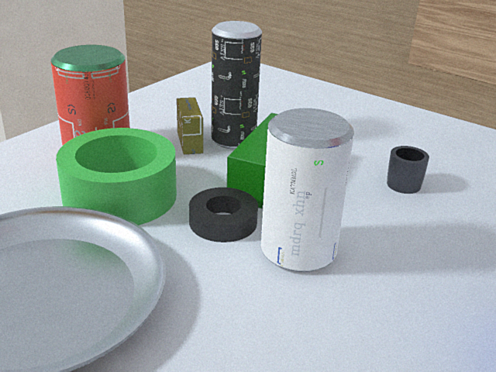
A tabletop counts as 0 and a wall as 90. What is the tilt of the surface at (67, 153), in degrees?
0 deg.
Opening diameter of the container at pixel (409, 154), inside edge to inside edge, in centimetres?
3 cm.
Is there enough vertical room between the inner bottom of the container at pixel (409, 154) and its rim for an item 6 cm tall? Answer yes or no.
No.
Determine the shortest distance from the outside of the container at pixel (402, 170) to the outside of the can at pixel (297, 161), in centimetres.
12 cm.
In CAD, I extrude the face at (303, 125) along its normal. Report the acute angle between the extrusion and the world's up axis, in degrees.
0 deg.
